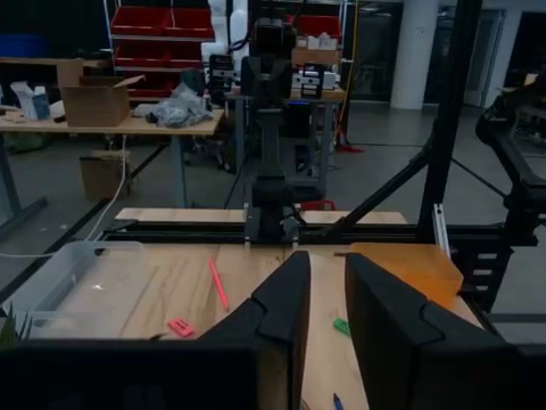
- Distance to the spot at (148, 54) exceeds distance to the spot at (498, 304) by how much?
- Approx. 2.2 metres
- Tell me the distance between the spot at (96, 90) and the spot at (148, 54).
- Approx. 2.3 metres
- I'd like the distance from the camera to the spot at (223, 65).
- Approx. 2.2 metres
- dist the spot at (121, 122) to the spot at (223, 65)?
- Approx. 0.7 metres
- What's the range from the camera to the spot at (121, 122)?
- Approx. 2.3 metres
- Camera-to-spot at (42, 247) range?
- Approx. 2.5 metres
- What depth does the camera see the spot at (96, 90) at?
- Approx. 2.2 metres
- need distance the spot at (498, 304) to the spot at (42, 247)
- Approx. 2.9 metres
